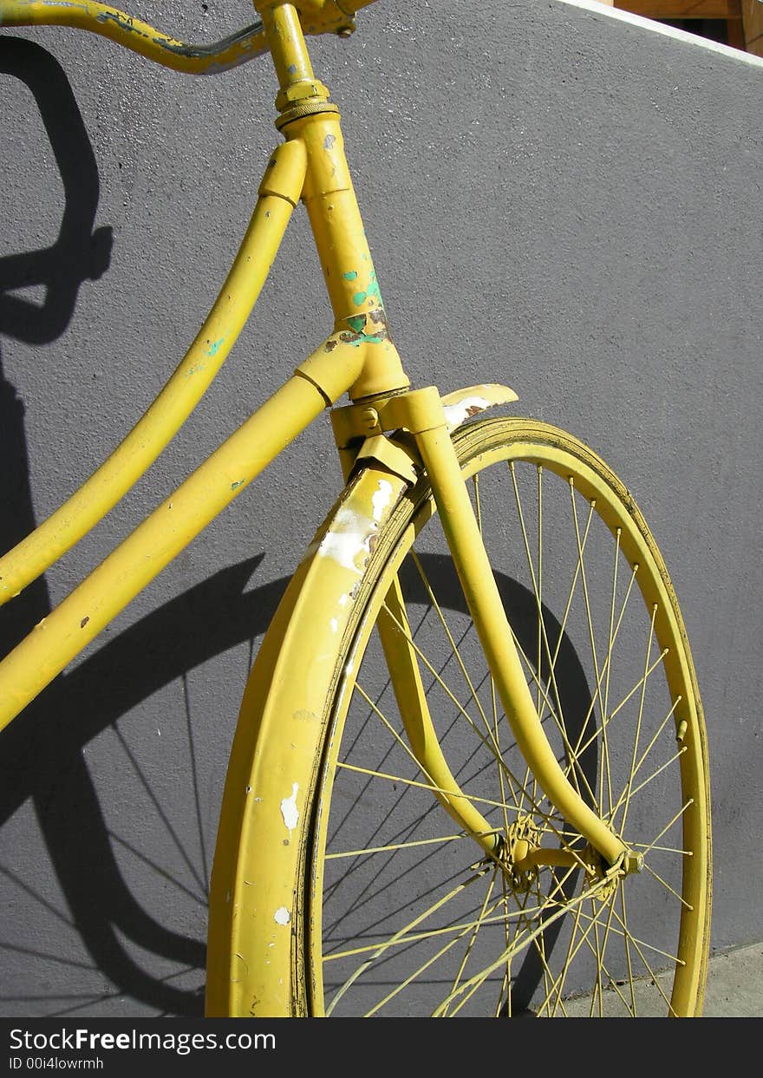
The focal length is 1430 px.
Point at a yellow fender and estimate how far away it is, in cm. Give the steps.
Pixel: (284, 759)
Endpoints: (229, 1014), (362, 470)
Size in pixels = √((362 - 229)² + (1014 - 470)²) = 560 px
Actual size ≈ 34.4 cm
Depth = focal length × actual size / size in pixels = 1430 × 34.4 / 560 = 87.8 cm
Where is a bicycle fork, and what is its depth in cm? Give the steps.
Pixel: (489, 634)
Endpoints: (390, 397), (545, 863)
Size in pixels = √((545 - 390)² + (863 - 397)²) = 491 px
Actual size ≈ 34.5 cm
Depth = focal length × actual size / size in pixels = 1430 × 34.5 / 491 = 100.5 cm
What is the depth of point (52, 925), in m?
1.215
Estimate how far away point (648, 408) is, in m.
1.437
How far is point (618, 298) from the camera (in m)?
1.395
